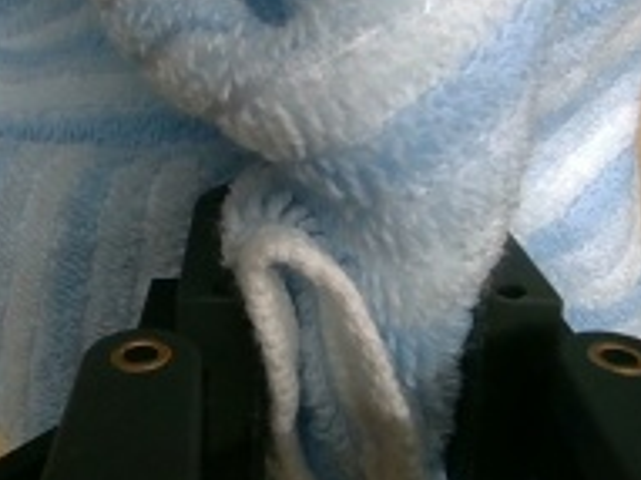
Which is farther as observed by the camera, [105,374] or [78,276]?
[78,276]

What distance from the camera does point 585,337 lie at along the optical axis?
0.079 metres

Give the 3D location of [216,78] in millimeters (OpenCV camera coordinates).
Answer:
(-11, -17, 75)

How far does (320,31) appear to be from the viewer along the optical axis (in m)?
0.072

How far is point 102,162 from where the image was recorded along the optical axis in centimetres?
9.8

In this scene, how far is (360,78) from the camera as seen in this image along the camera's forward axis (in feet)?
0.231

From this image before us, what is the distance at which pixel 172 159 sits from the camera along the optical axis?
9.7 centimetres

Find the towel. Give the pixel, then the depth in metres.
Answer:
(317,45), 0.072 metres

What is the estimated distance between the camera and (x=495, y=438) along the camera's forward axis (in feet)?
0.266

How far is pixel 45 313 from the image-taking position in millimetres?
97

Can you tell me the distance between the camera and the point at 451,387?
0.268 ft

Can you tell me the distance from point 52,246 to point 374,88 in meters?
0.051

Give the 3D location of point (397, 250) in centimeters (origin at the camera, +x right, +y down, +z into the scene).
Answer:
(0.8, 0.1, 7.8)

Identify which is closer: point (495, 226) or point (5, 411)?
point (495, 226)

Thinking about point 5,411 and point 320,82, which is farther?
point 5,411

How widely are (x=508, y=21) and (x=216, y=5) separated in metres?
0.031

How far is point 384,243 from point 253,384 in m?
0.021

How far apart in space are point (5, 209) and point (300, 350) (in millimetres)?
47
